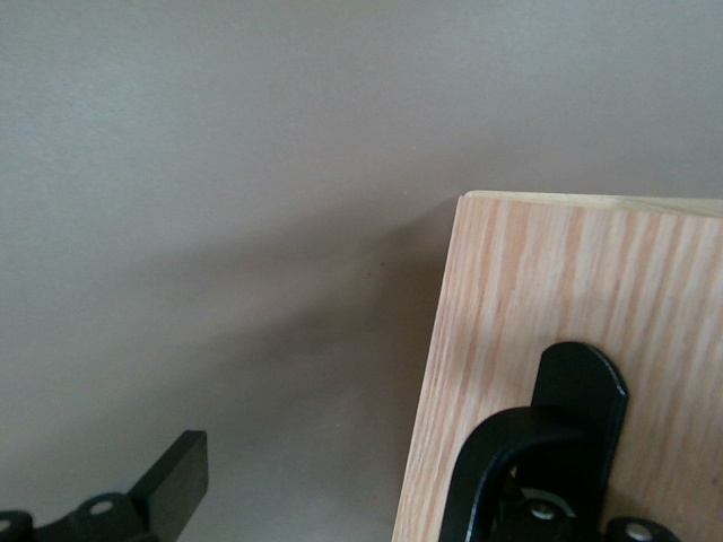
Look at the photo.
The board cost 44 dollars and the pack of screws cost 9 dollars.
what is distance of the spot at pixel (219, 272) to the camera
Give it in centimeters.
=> 31.7 cm
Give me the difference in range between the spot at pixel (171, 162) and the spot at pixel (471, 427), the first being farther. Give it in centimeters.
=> 11.6 cm
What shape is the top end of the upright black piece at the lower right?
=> Its top end is rounded.
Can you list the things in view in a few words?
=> Wooden piece, black parts, plain background surface
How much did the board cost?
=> The board cost 44 dollars.
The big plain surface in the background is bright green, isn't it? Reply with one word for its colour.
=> Grey
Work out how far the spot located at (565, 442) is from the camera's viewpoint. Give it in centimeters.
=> 12.4 cm
